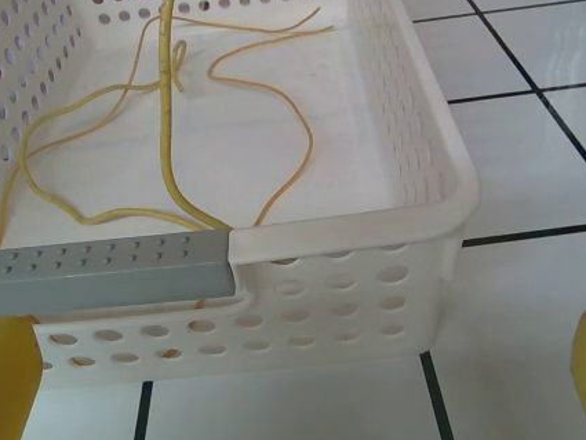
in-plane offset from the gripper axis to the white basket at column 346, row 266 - Right: 12 millimetres, down: 21 millimetres
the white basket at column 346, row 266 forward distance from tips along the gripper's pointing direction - 46 millimetres
